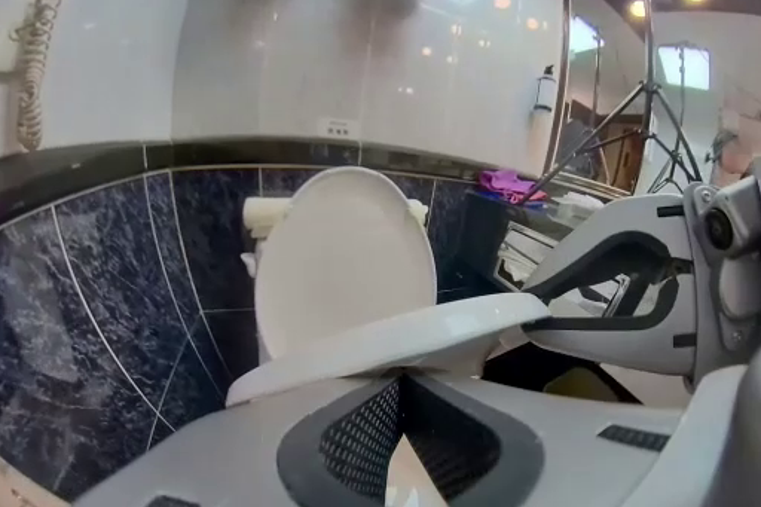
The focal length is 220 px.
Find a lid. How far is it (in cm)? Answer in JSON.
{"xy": [347, 260], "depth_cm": 40.5}
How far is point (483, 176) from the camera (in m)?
0.656
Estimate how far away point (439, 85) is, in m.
0.513
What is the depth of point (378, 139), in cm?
52.7
